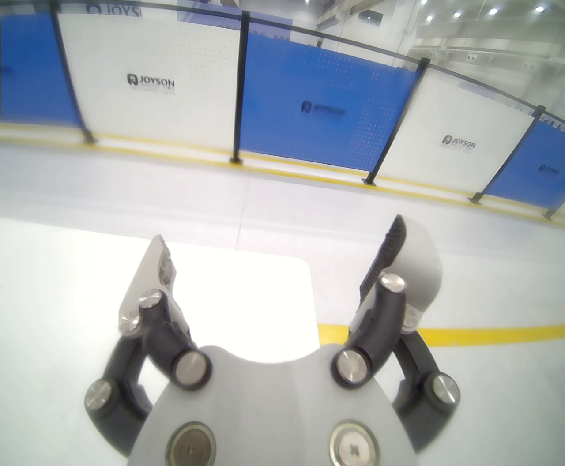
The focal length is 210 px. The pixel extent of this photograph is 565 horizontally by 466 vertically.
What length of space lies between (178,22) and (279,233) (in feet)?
5.507

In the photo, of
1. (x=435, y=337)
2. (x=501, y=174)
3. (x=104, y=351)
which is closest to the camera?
(x=104, y=351)

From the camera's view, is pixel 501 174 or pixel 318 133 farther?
pixel 501 174

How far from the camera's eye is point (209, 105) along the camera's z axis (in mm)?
1803

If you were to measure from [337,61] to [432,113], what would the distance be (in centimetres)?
100.2

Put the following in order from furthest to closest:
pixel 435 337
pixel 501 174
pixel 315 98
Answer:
1. pixel 501 174
2. pixel 315 98
3. pixel 435 337

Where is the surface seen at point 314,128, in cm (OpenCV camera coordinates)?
(30.4, -88.0, 194.2)

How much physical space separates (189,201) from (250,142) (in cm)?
85.7

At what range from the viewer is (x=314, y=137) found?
1.989 m

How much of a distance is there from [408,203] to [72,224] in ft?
8.657

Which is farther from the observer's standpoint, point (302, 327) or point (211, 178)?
point (211, 178)

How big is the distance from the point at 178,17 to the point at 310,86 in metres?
1.079

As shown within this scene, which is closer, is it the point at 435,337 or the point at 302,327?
the point at 302,327

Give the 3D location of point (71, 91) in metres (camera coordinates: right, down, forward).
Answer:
(-1.802, -1.147, 1.661)

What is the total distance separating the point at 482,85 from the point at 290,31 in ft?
5.589

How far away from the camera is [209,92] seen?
1.742 m

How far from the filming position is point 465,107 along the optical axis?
181.7 cm

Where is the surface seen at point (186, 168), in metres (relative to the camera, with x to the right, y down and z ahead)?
(-0.824, -0.493, 1.850)

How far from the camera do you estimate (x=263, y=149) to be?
205.8cm

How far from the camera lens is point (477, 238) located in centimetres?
180.5

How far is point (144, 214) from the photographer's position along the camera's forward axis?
1396 mm

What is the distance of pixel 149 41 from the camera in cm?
148.9

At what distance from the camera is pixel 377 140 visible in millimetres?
2020
